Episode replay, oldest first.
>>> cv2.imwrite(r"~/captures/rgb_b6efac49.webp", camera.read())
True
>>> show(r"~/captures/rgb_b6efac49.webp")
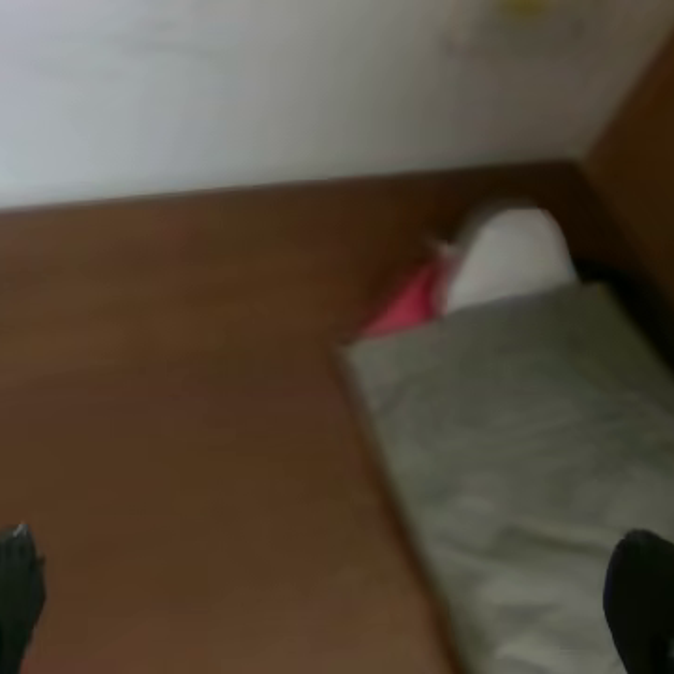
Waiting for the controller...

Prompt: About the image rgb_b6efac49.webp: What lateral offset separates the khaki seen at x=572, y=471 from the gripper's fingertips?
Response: 0.164 metres right

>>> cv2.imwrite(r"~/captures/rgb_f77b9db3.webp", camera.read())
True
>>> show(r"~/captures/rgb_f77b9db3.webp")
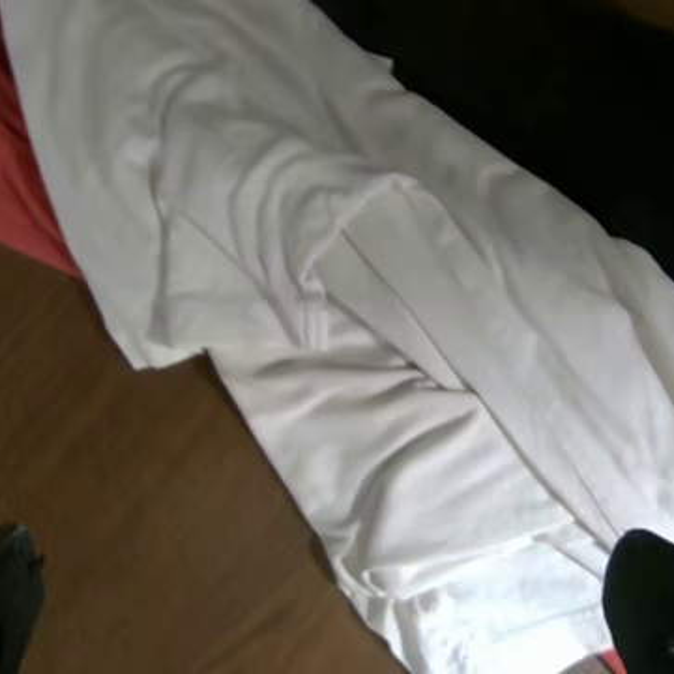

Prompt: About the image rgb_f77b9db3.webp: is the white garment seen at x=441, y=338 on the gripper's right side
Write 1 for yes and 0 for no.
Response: 1

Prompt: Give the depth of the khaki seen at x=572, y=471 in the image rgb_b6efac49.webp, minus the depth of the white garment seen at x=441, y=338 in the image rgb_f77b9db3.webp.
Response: 0.128 metres

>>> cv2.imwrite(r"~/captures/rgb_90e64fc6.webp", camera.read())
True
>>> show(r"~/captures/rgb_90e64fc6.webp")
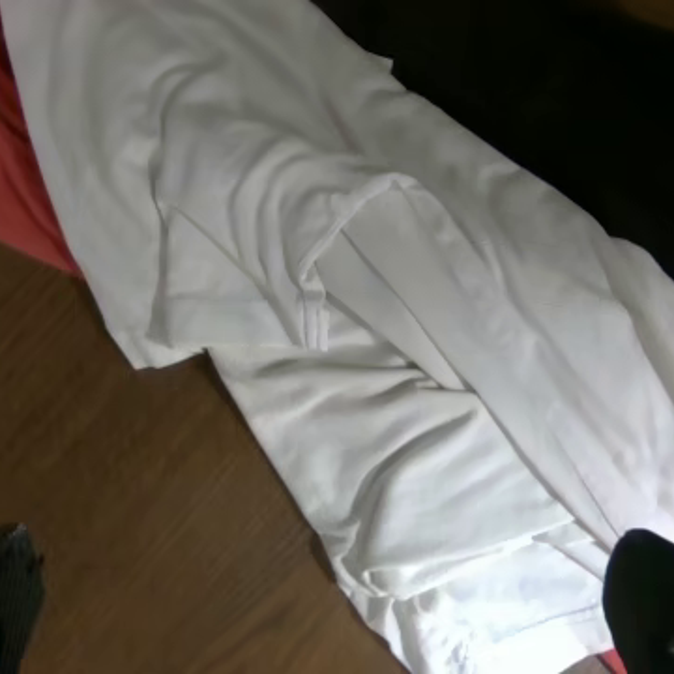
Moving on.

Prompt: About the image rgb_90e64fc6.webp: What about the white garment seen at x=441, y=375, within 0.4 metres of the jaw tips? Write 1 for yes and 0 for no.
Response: 1

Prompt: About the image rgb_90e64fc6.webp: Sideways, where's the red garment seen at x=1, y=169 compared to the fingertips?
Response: 0.154 metres left

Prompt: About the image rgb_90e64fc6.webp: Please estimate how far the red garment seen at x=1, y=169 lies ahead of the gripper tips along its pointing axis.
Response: 0.220 metres

